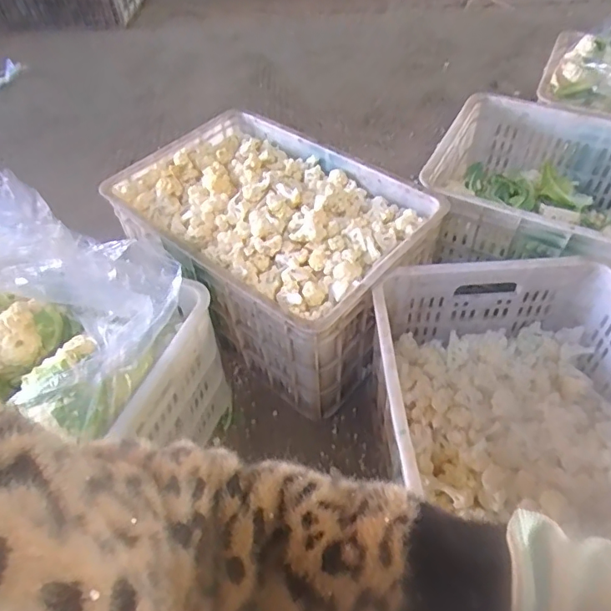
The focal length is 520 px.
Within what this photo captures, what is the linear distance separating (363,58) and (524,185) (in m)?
0.824

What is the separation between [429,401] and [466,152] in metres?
0.579

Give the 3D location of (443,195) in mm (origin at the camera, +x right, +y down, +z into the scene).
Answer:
(219, -174, 821)

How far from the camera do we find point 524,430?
715 millimetres

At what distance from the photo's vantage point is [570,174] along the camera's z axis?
3.329ft

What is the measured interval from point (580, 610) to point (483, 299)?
2.025ft

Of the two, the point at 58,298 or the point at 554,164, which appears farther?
the point at 554,164

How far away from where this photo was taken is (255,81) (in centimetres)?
156.1

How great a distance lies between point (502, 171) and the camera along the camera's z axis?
1049 mm

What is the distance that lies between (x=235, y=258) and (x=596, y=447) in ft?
1.822

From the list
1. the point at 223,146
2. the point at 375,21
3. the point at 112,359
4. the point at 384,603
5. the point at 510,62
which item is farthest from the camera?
the point at 375,21

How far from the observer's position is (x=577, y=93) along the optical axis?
1031mm

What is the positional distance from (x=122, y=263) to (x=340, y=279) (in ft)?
0.991

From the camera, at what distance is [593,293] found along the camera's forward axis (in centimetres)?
75.2

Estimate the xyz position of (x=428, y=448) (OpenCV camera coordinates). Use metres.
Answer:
(0.160, 0.186, 0.674)

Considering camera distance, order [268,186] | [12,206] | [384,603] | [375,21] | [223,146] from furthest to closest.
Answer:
[375,21]
[223,146]
[268,186]
[12,206]
[384,603]

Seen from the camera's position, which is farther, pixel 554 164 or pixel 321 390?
pixel 554 164

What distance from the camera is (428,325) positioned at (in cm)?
82.5

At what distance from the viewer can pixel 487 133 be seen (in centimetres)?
104.1

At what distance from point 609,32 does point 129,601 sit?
1.274 metres

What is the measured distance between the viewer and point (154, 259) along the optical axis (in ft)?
2.121

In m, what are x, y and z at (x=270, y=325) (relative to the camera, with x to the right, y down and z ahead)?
(-0.051, 0.030, 0.760)
